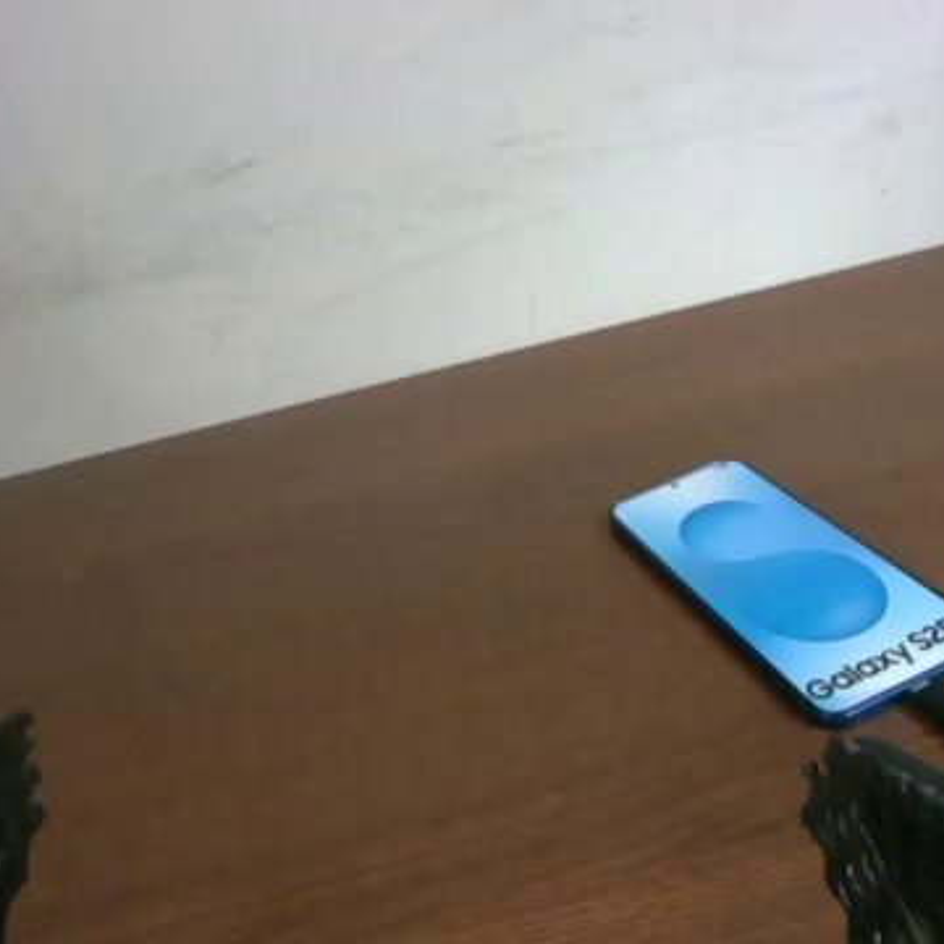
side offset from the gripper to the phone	right by 0.153m
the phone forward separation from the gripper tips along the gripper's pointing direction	0.196m
